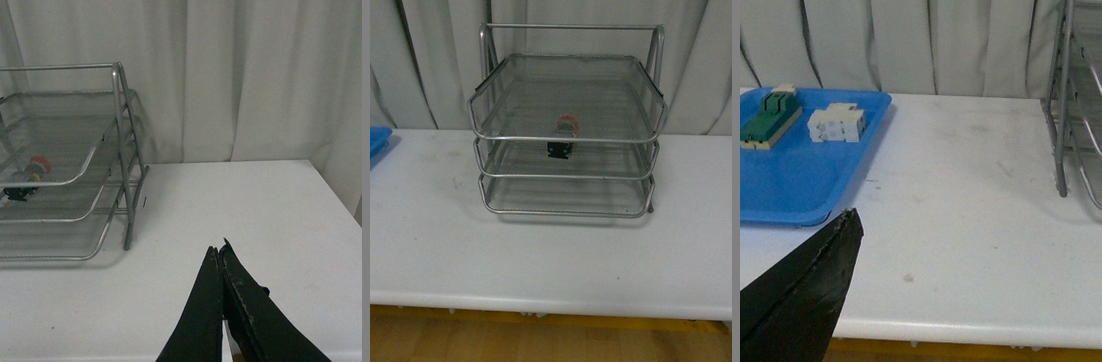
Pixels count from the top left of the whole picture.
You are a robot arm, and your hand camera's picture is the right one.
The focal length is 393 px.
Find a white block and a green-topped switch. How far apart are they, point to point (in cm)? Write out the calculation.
White block: pixel (837, 124), depth ≈ 59.3 cm
Green-topped switch: pixel (769, 118), depth ≈ 60.7 cm
Gap across the image ≈ 11.1 cm
Depth gap = 60.7 − 59.3 = 1.4 cm
Total distance = √(gap across the image² + depth gap²) = √(11.1² + 1.4²) = 11.2 cm
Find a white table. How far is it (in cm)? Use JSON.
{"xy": [967, 224], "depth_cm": 46.1}
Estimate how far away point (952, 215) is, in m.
0.47
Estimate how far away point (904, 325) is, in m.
0.35
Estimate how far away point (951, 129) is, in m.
0.65
